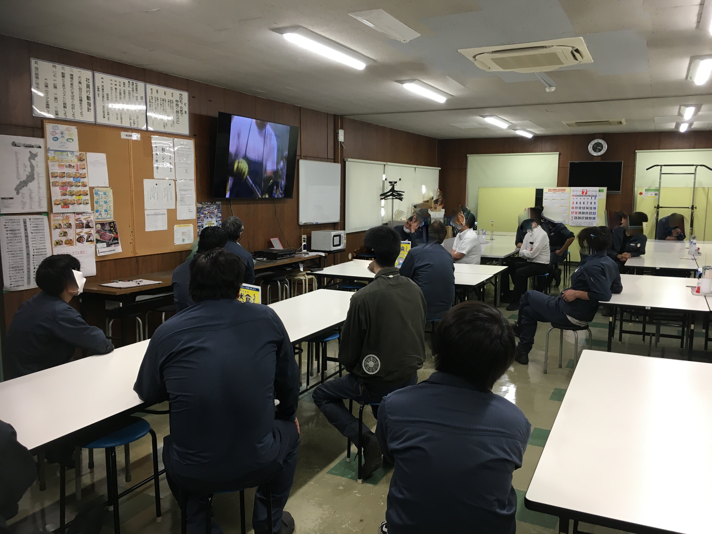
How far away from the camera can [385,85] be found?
571 centimetres

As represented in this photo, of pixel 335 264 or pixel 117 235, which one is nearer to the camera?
pixel 117 235

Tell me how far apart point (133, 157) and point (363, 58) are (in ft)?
7.61

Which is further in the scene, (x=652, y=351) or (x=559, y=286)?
(x=559, y=286)

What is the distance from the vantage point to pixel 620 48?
13.6ft

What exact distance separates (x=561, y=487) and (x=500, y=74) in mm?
4573

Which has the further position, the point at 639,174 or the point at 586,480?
the point at 639,174

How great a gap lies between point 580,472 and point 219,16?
3399mm

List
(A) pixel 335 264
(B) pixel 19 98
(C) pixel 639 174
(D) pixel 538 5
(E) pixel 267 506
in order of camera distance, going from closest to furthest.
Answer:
(E) pixel 267 506, (D) pixel 538 5, (B) pixel 19 98, (A) pixel 335 264, (C) pixel 639 174

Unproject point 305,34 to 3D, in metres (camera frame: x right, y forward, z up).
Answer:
(-0.38, 3.84, 1.72)

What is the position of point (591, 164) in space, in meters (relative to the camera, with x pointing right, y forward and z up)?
(4.87, 10.72, 2.13)

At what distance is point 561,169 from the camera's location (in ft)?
36.2

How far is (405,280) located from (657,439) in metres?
1.35

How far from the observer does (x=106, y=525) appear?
244cm

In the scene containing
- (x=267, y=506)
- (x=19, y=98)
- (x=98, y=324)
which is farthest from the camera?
(x=98, y=324)

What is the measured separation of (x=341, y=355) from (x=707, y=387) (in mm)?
1708

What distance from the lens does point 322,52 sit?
4.24 metres

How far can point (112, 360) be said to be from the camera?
102 inches

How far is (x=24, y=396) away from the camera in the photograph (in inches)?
84.9

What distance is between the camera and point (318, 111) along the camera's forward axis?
301 inches

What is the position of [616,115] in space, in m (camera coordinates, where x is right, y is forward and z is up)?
(4.00, 7.96, 2.33)

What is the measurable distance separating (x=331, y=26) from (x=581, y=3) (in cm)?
165

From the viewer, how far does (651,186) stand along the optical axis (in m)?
10.4
